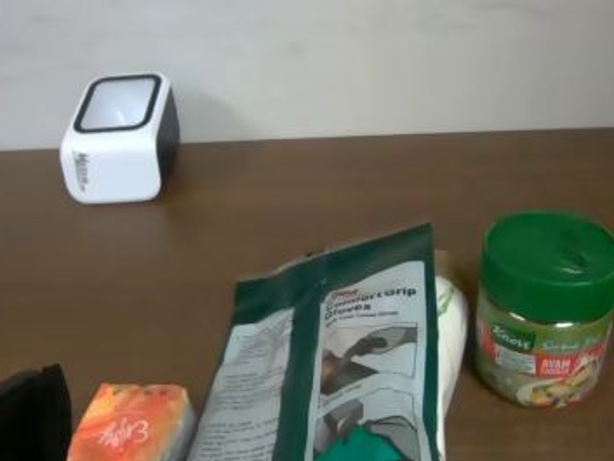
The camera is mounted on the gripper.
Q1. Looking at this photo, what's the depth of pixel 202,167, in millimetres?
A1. 588 mm

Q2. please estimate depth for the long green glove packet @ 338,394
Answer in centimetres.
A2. 25.9 cm

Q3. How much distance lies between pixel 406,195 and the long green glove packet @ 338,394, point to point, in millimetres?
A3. 274 mm

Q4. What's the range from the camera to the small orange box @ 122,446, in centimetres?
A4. 27.6 cm

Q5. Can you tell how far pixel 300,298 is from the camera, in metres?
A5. 0.348 m

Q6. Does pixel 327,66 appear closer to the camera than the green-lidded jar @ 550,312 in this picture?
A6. no

